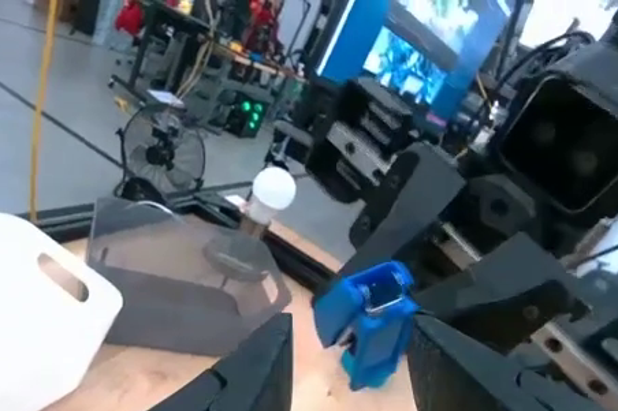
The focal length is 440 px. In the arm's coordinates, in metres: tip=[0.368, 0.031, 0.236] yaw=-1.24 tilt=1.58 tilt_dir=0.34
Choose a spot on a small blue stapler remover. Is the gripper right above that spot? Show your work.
Small blue stapler remover: pixel (365, 309)
Spot straight below the gripper: (348, 327)
Gap right in the image ~ 0.000 m
Gap up in the image ~ -0.004 m
Image right, in the arm's axes = (cos(yaw), sin(yaw)) = (cos(-1.24), sin(-1.24)) = (0.325, -0.946)
Image up, in the arm's axes = (-sin(yaw), cos(yaw)) = (0.946, 0.325)
Move = gap right * image right + gap up * image up = 0.000 * (0.325, -0.946) + (-0.004) * (0.946, 0.325) = (-0.004, -0.001) m
Goal = tip + move = (0.368, 0.031) + (-0.004, -0.001) = (0.364, 0.030) m
Length of the move = sqrt((-0.004)**2 + (-0.001)**2) = 0.004 m
Lined up (within 0.02 m)? 0.004 < 0.02, so yes
